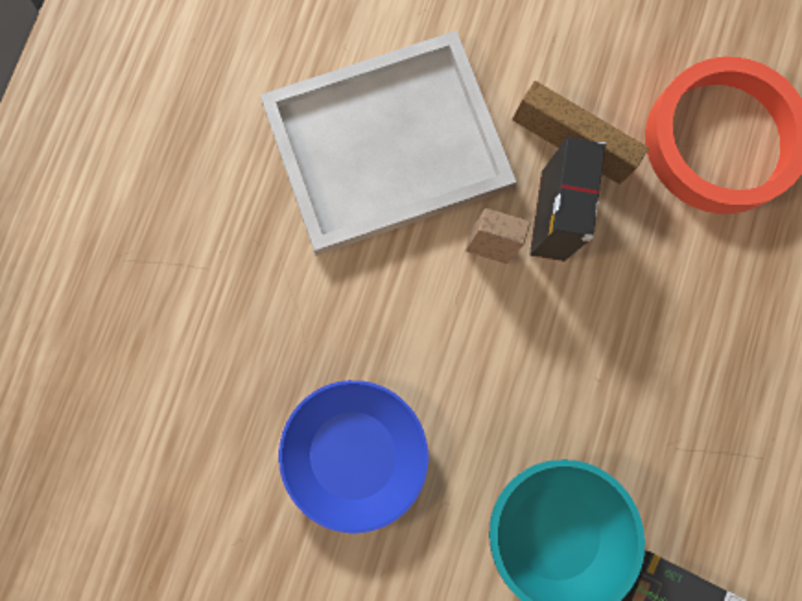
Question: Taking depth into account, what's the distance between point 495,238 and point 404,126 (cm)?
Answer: 10.6cm

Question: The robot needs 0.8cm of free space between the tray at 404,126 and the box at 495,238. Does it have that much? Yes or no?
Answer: Yes

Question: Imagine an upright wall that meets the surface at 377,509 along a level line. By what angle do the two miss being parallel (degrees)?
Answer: 44 deg

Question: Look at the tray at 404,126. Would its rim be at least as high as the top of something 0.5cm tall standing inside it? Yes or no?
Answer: Yes

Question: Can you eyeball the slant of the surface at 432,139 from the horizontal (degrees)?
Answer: 0 deg

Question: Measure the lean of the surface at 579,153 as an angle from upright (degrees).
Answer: 90 deg

